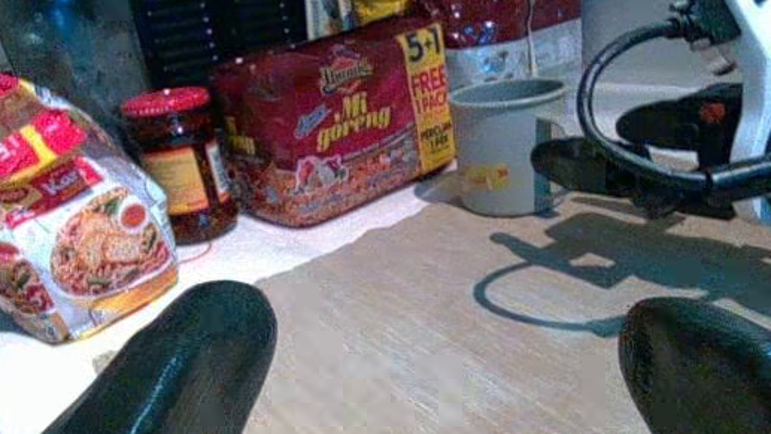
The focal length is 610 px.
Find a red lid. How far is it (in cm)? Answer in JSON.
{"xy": [167, 102], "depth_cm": 41.8}
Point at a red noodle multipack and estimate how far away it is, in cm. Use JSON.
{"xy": [54, 222], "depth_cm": 33.2}
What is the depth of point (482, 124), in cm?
39.3
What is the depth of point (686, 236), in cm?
35.6
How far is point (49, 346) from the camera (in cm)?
34.5
